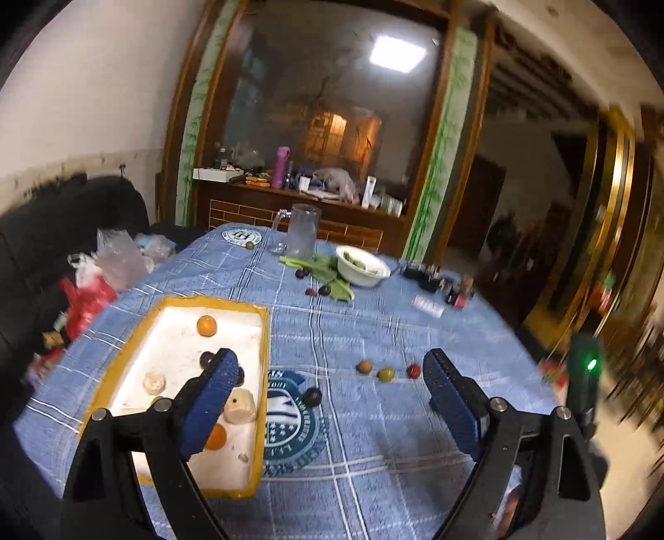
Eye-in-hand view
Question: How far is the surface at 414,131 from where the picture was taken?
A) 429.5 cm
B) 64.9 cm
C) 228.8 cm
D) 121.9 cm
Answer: D)

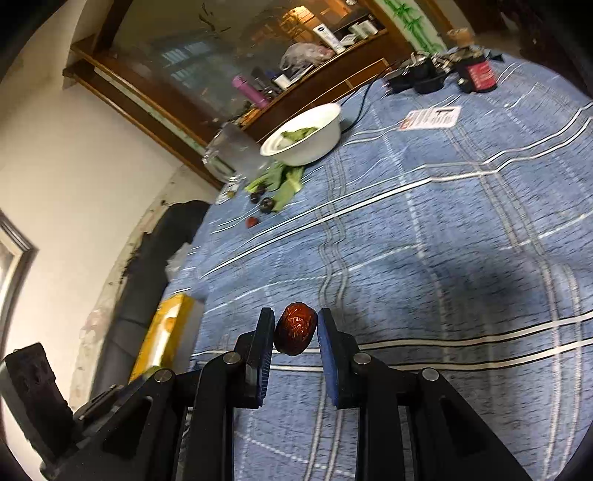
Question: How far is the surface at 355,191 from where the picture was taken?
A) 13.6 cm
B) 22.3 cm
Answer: B)

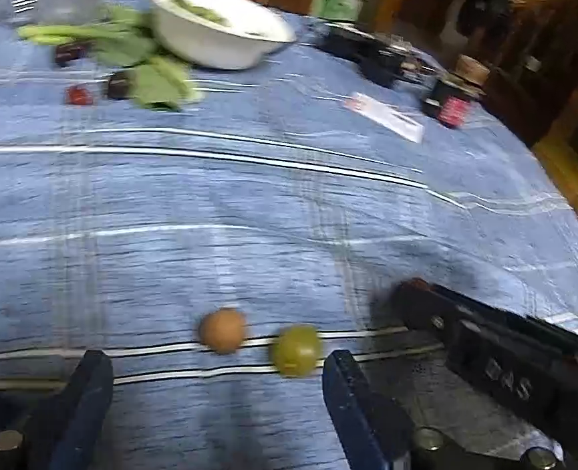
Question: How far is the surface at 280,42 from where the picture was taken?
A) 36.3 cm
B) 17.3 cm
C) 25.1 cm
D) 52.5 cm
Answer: A)

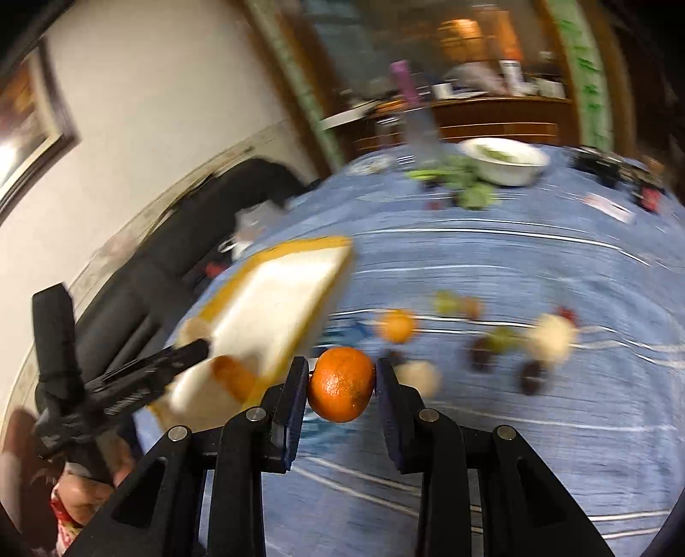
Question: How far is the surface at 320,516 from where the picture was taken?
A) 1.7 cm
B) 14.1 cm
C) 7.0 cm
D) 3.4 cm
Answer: B)

